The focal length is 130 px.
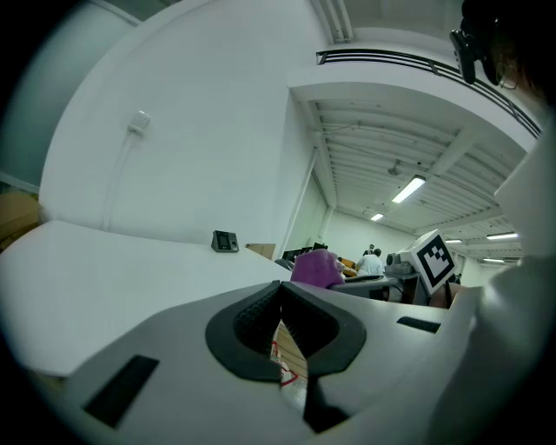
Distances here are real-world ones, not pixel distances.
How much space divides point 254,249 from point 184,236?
2.646ft

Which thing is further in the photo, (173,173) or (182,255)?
(173,173)

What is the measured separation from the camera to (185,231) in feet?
2.34

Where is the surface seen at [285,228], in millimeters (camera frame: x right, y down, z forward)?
(93, 100, 1999)

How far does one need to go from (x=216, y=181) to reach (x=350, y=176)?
126.59 inches

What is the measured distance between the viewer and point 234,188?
96.5 cm

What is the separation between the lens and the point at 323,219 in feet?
16.18

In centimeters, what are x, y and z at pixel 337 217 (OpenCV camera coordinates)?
(218.7, -14.8, 469.0)

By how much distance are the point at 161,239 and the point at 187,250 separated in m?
0.21

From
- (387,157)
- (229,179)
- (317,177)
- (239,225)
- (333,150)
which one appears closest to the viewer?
(229,179)

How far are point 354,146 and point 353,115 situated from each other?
0.69 metres

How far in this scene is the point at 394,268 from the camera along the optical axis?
0.17 m

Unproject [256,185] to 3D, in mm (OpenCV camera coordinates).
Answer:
(-208, -333, 1172)

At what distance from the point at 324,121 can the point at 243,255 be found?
6.948 ft

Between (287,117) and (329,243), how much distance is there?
14.132 feet

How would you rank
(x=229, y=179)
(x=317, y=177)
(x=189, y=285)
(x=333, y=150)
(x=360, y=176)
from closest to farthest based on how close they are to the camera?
(x=189, y=285)
(x=229, y=179)
(x=333, y=150)
(x=360, y=176)
(x=317, y=177)

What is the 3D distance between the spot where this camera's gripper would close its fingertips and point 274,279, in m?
0.56

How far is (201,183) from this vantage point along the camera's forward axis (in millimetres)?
723

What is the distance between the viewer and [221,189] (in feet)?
2.85

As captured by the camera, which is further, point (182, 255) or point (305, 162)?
point (305, 162)

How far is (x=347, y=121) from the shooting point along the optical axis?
4.751 ft

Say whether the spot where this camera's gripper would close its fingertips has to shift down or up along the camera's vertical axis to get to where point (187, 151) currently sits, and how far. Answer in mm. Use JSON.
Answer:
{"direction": "up", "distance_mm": 439}

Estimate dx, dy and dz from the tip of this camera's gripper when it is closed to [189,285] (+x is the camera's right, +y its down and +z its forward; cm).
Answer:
(-29.2, 15.0, 23.5)

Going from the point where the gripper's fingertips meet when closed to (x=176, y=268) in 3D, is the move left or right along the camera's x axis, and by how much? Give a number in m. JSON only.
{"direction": "left", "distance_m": 0.383}

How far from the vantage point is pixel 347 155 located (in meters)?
2.22

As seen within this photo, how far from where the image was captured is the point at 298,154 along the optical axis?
5.461ft

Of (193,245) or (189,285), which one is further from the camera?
(193,245)
